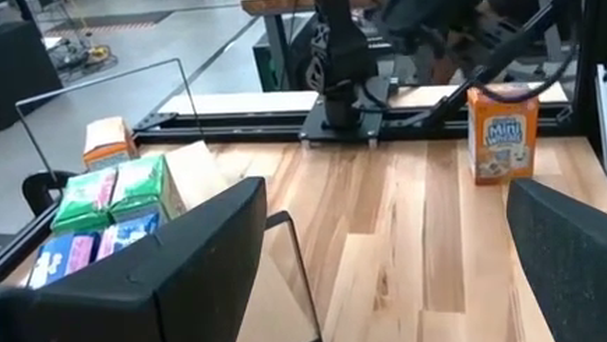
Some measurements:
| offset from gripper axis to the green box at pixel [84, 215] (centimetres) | left 22.2, then down 13.6 |
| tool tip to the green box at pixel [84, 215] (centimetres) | 33.5 |
